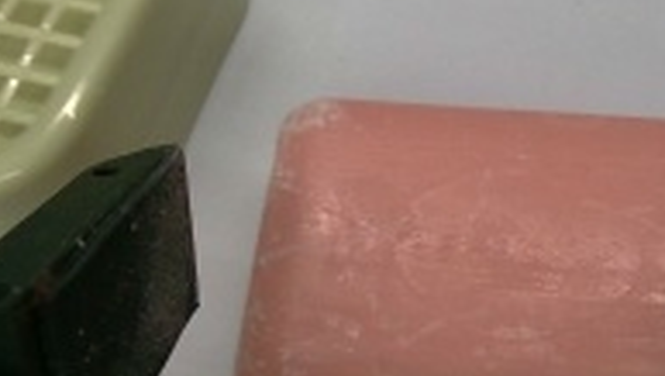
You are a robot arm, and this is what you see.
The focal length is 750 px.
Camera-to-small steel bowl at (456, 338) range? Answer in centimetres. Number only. no small steel bowl in this image
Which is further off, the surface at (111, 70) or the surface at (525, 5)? surface at (525, 5)
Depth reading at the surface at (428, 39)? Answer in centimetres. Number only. 15.8
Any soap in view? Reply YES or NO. YES
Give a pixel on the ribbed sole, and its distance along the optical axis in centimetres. not in view
